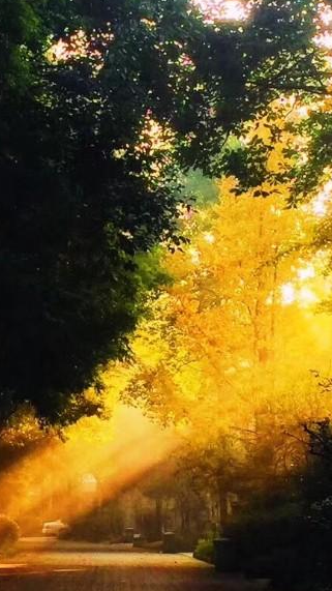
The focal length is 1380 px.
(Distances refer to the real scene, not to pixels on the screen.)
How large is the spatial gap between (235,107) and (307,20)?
2225 mm

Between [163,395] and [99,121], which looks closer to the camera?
[99,121]

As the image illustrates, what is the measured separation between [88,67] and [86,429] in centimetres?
3794

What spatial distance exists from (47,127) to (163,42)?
4.93 meters

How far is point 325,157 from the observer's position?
28.2m

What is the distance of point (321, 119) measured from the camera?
90.6ft

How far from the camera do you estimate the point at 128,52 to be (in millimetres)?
23700

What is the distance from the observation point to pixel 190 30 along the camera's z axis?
2647 cm

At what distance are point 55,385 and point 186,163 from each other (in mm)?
5305

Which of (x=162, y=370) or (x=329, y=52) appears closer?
(x=329, y=52)

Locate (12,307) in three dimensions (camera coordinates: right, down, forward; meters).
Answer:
(-2.43, 0.20, 22.06)

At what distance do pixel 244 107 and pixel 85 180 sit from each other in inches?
241

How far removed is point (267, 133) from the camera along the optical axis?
3158cm

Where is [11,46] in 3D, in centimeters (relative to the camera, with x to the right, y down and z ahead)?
(-220, -355, 1970)

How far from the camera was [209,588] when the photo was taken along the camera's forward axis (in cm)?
2632

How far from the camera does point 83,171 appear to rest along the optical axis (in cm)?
2242

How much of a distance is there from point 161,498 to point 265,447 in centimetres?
3516

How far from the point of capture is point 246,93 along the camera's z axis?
89.9 ft

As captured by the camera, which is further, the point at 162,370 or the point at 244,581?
the point at 162,370

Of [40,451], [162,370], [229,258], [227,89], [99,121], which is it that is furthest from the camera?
[40,451]

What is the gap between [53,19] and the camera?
76.8 feet

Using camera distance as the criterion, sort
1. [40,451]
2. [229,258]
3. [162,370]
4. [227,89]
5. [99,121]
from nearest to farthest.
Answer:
[99,121], [227,89], [229,258], [162,370], [40,451]

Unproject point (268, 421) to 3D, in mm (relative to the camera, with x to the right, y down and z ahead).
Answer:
(2425, 2989, 32658)
